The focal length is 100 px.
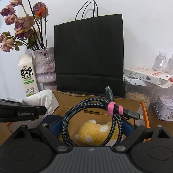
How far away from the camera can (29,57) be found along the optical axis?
0.385 m

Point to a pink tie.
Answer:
(111,107)

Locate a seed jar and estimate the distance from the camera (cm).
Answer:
[138, 95], 29.8 cm

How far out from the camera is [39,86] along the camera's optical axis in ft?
1.430

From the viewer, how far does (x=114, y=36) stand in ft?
0.798

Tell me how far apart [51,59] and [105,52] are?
21.8 cm

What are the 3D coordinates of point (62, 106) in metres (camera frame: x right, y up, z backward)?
(-0.096, -0.079, -0.377)

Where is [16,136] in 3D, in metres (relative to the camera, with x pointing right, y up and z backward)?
(-0.061, -0.041, -0.061)

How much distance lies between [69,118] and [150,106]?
0.355 metres

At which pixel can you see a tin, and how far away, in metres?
(170,107), 0.227 metres

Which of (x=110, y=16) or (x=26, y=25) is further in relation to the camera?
(x=26, y=25)

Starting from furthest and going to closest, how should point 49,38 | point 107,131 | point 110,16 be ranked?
point 49,38 > point 110,16 > point 107,131

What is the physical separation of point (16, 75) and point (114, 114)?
845mm

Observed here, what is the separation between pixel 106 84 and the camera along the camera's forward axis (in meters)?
0.310

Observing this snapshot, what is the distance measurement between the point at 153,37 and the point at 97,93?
1.037ft

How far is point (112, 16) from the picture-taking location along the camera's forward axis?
22.1 cm

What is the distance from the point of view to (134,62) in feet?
1.166

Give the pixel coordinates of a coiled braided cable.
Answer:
[70, 119]

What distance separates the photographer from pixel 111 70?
28.7 cm

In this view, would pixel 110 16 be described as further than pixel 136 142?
Yes

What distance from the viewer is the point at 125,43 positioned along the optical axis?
343 mm
